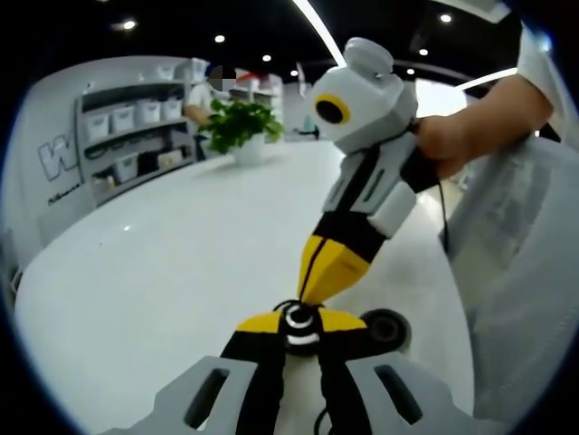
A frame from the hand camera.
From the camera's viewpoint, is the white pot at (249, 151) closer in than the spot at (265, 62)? Yes
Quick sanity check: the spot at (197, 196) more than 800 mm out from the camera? No
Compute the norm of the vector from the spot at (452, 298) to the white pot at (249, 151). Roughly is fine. 773 mm
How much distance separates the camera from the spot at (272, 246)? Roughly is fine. 232 mm
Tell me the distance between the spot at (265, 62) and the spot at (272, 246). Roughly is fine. 4990 mm
